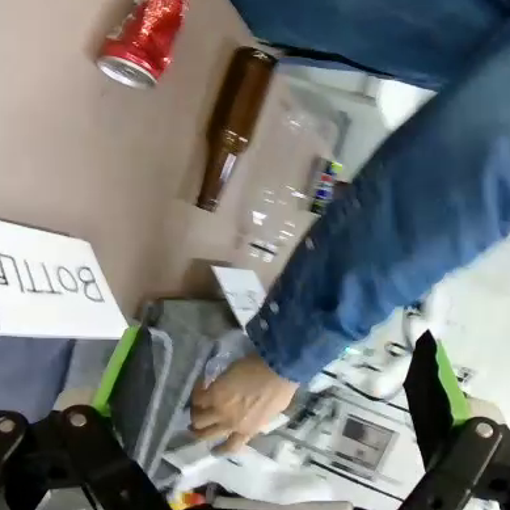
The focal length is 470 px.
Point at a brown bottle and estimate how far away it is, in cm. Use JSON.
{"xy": [234, 126], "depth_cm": 52.6}
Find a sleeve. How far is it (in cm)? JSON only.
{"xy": [458, 167], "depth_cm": 34.2}
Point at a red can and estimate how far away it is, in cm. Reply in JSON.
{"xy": [144, 15], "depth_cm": 35.2}
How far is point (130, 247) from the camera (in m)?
0.492
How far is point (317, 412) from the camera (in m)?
2.577
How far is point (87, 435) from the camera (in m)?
0.090
